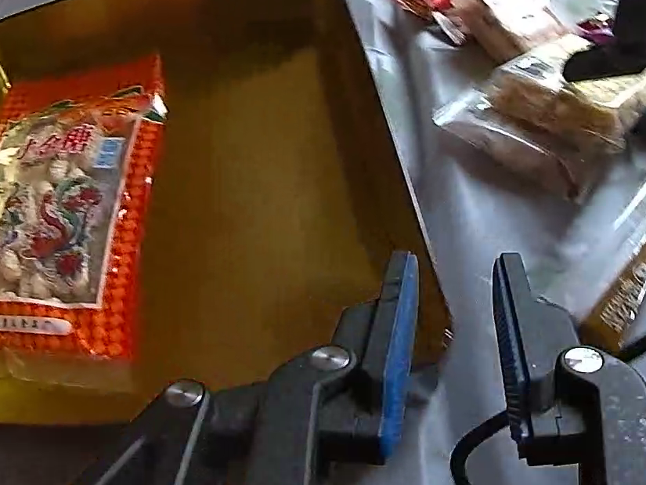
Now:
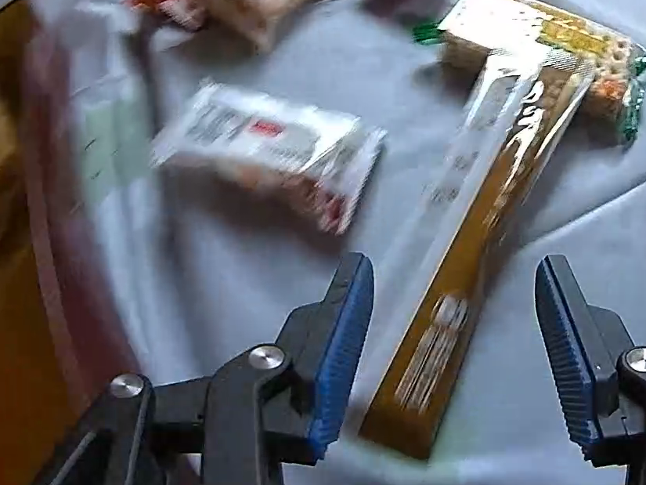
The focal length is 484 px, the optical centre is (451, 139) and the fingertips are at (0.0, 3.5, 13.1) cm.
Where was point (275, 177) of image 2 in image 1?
[537, 157]
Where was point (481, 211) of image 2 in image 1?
out of view
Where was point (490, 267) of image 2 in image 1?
out of view
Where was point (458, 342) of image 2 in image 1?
[645, 293]
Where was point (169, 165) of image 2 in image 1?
[444, 129]
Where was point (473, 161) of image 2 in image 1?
out of view
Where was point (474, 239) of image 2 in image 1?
out of view
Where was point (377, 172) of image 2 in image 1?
[601, 178]
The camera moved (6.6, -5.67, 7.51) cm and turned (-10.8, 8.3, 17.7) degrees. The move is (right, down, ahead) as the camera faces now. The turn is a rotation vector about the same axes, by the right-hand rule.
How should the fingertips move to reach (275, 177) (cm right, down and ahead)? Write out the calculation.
Match in image 1: (537, 157)
Lens distortion: small
With the camera's turn undone = (537, 157) rotated by (10.8, -8.3, -17.7) degrees = (455, 51)
Shift in x = 455 - 275 = 180 px
Pixels from centre = 455 - 451 = 4 px
Depth = (focal length * move right - pixels from centre * move ahead) / shift = (484 * 6.6 - 4 * 7.51) / 180 = (3194.4 - 30.04) / 180 = 3164.36 / 180 = 17.6 cm
Right of the camera: about -6.7 cm
Down from the camera: about 1.5 cm
Offset = (right, down, depth) - fingertips = (-6.7, 1.5, 17.6) - (0.0, 3.5, 13.1) = (-6.7, -2.0, 4.5) cm
Between the fingers? no
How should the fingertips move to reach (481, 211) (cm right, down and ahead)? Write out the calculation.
Match in image 1: out of view, so can't triangulate
Depth by eye: about 16.3 cm
Right of the camera = (x - centre x) * depth / focal length = (481 - 451) * 16.3 / 484 = 1.0 cm
Down from the camera = (y - centre y) * depth / focal length = (211 - 139) * 16.3 / 484 = 2.4 cm
Offset = (right, down, depth) - fingertips = (1.0, 2.4, 16.3) - (0.0, 3.5, 13.1) = (1.0, -1.1, 3.2) cm
Between the fingers? no
